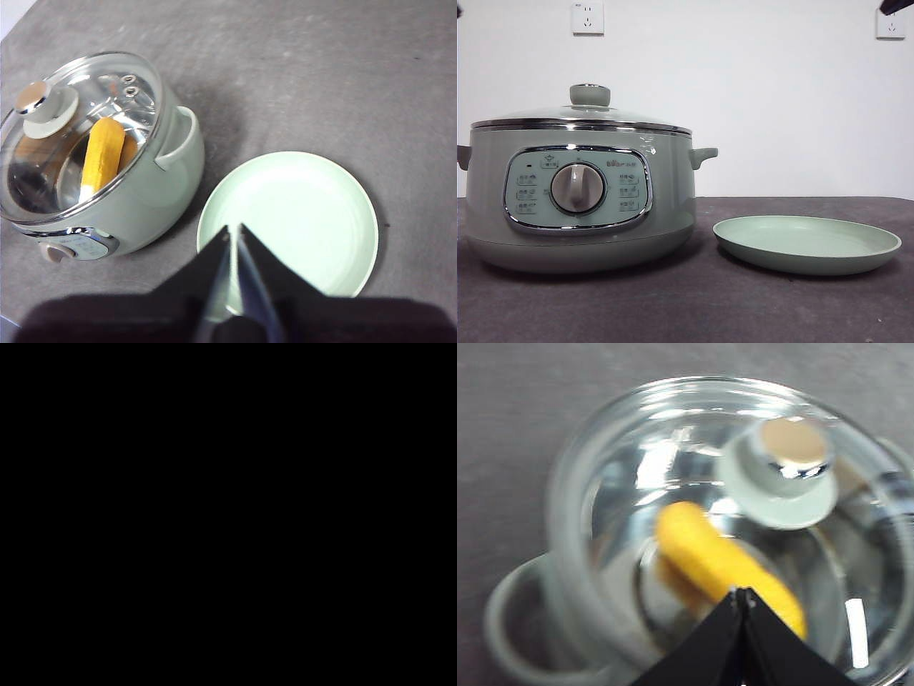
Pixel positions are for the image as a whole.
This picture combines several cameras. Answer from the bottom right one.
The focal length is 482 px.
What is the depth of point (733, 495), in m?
0.255
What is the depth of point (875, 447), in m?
0.346
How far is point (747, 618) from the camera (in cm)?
11.2
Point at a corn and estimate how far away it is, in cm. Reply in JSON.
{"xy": [713, 563], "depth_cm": 31.1}
